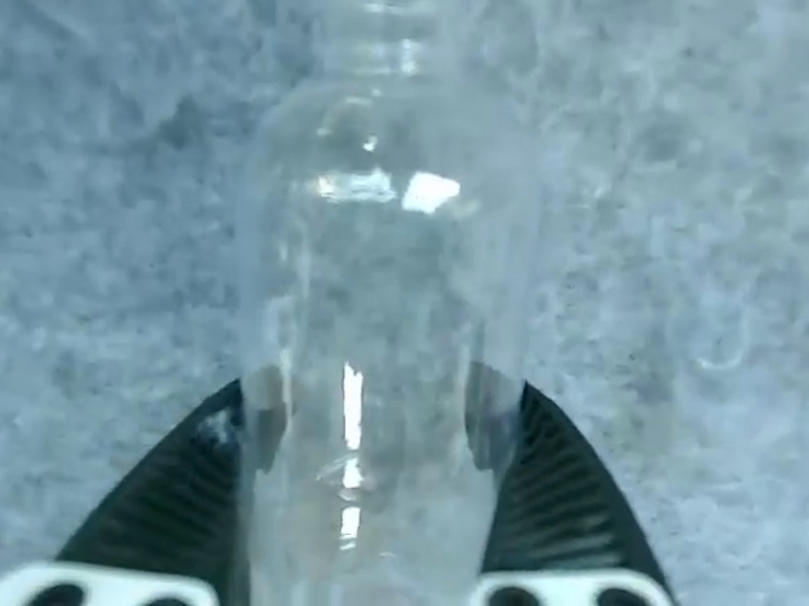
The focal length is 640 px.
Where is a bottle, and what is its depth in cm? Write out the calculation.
Location: (388, 221)
Endpoints: (242, 267), (531, 267)
Apparent span = 531 − 242 = 289 px
Actual span ≈ 5.1 cm
Distance from the camera = focal length × actual span ÷ apparent span = 640 × 5.1 ÷ 289 = 11.3 cm
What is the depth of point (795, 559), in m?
0.14
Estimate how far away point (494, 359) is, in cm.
11.5
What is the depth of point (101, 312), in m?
0.12
